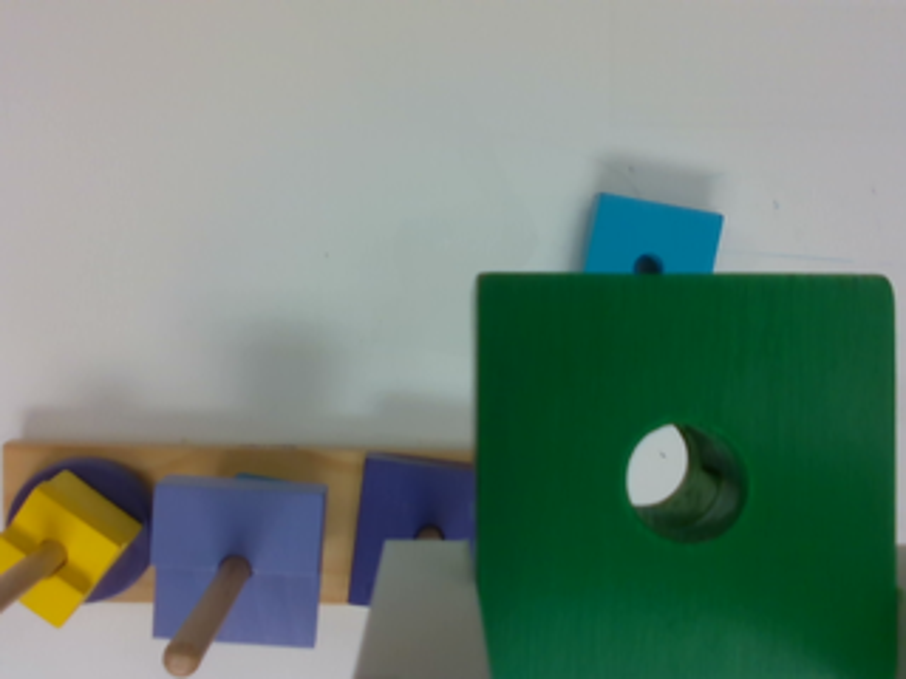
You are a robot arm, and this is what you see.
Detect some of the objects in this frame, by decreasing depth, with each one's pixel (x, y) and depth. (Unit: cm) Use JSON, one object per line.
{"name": "wooden peg board", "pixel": [341, 471], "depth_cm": 47.3}
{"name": "blue square block", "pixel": [629, 236], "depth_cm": 46.4}
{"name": "blue square block", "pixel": [400, 496], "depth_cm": 46.0}
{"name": "purple round block", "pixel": [123, 488], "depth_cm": 45.0}
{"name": "yellow block", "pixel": [66, 510], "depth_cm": 42.2}
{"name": "blue square block", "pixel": [196, 521], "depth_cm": 40.2}

